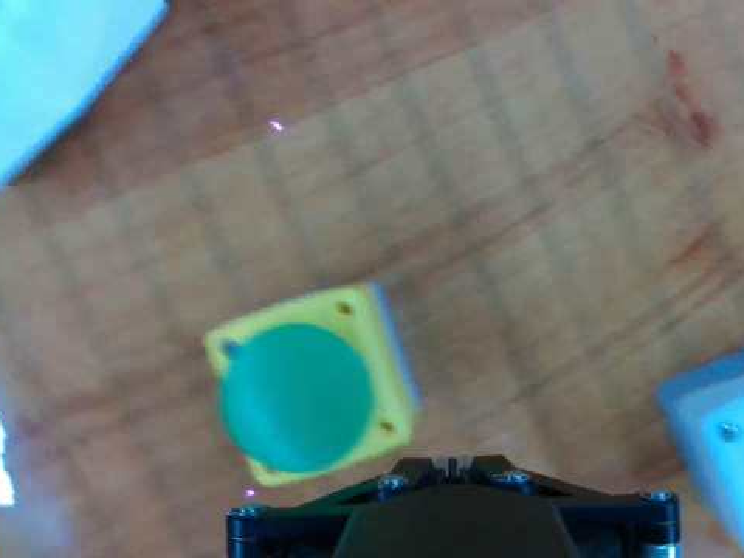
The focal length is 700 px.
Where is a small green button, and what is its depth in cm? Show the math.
Location: (295, 394)
Opposite edges: (220, 398), (372, 398)
Size in the image = 372 − 220 = 152 px
Real size ≈ 6.1 cm
Depth = focal length × real size / size in the image = 700 × 6.1 / 152 = 28.1 cm
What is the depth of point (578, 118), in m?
0.361
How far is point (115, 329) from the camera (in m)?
0.369
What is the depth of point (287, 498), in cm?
37.4
